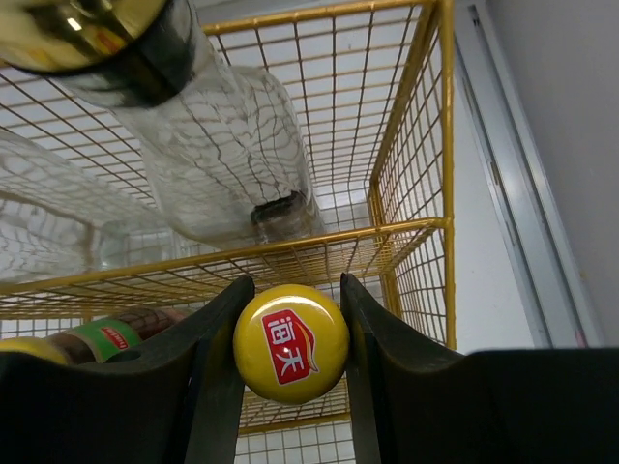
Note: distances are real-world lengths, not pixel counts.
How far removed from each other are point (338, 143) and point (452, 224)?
23.0 cm

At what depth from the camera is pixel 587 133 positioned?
338mm

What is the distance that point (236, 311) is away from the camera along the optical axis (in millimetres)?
113

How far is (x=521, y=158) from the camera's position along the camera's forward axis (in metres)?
0.372

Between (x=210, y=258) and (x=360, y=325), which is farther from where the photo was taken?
(x=210, y=258)

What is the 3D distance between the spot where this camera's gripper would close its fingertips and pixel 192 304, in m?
0.177

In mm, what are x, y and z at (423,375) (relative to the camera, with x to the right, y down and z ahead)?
(12, 16, 42)

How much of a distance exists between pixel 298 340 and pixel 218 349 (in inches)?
0.88

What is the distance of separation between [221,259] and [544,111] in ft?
1.220

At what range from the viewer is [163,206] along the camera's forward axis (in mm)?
141

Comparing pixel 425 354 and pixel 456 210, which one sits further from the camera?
pixel 456 210

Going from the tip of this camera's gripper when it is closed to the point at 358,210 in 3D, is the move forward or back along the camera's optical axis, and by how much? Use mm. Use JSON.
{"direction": "forward", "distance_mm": 204}

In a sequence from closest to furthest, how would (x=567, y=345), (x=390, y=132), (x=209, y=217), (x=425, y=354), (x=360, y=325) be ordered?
(x=425, y=354) → (x=360, y=325) → (x=209, y=217) → (x=390, y=132) → (x=567, y=345)

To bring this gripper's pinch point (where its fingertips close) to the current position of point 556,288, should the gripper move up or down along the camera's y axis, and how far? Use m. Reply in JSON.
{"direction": "down", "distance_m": 0.029}

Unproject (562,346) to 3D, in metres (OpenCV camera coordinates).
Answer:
(0.218, 0.097, 0.329)

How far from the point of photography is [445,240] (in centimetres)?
15.0

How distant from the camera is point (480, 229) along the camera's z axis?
1.133ft

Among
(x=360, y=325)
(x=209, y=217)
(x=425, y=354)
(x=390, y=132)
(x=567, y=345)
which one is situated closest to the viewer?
(x=425, y=354)

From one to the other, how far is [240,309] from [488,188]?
0.309 metres

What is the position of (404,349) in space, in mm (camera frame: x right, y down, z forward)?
(19, 23, 77)

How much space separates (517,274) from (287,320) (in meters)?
0.306

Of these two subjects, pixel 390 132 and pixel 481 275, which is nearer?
pixel 390 132

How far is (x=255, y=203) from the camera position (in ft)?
0.458

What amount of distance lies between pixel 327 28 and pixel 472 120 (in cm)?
17.4

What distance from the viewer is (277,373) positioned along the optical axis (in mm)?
103

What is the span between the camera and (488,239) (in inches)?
13.53

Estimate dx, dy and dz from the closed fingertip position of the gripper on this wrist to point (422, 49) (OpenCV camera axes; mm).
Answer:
(50, -94, 5)
